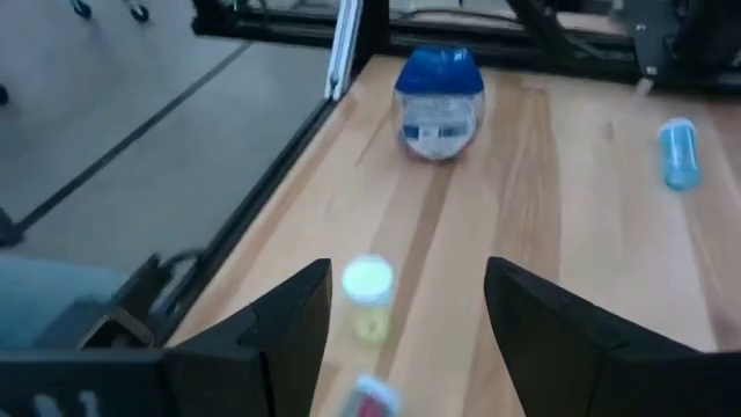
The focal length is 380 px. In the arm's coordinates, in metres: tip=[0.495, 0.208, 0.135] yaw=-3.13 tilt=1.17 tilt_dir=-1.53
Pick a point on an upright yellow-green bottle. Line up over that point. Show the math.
Upright yellow-green bottle: pixel (367, 295)
Where the gripper would land: below the picture
Error right in the picture ~ -0.020 m
Error up in the picture ~ 0.039 m
Picture right, in the arm's axes = (cos(yaw), sin(yaw)) = (cos(-3.13), sin(-3.13)) = (-1.000, -0.012)
Picture up, in the arm's axes = (-sin(yaw), cos(yaw)) = (0.012, -1.000)
Move = error right * picture right + error up * picture up = -0.020 * (-1.000, -0.012) + 0.039 * (0.012, -1.000) = (0.020, -0.039) m
New position = tip + move = (0.495, 0.208) + (0.020, -0.039) = (0.515, 0.169) m
Distance to move = sqrt(0.020**2 + (-0.039)**2) = 0.044 m
Lined up before the move (within 0.02 m)? 0.044 >= 0.02, so no
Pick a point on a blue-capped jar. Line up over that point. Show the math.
Blue-capped jar: pixel (435, 99)
Where the gripper would land: below the picture
Error right in the picture ~ 0.032 m
Error up in the picture ~ 0.205 m
Picture right, in the arm's axes = (cos(yaw), sin(yaw)) = (cos(-3.13), sin(-3.13)) = (-1.000, -0.012)
Picture up, in the arm's axes = (-sin(yaw), cos(yaw)) = (0.012, -1.000)
Move = error right * picture right + error up * picture up = 0.032 * (-1.000, -0.012) + 0.205 * (0.012, -1.000) = (-0.030, -0.205) m
New position = tip + move = (0.495, 0.208) + (-0.030, -0.205) = (0.465, 0.003) m
Distance to move = sqrt((-0.030)**2 + (-0.205)**2) = 0.207 m
Lined up before the move (within 0.02 m)? 0.207 >= 0.02, so no
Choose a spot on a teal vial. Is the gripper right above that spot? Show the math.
Teal vial: pixel (677, 151)
Where the gripper would land: below the picture
Error right in the picture ~ 0.231 m
Error up in the picture ~ 0.191 m
Picture right, in the arm's axes = (cos(yaw), sin(yaw)) = (cos(-3.13), sin(-3.13)) = (-1.000, -0.012)
Picture up, in the arm's axes = (-sin(yaw), cos(yaw)) = (0.012, -1.000)
Move = error right * picture right + error up * picture up = 0.231 * (-1.000, -0.012) + 0.191 * (0.012, -1.000) = (-0.229, -0.194) m
New position = tip + move = (0.495, 0.208) + (-0.229, -0.194) = (0.266, 0.014) m
Distance to move = sqrt((-0.229)**2 + (-0.194)**2) = 0.300 m
Lined up (within 0.02 m)? 0.300 >= 0.02, so no
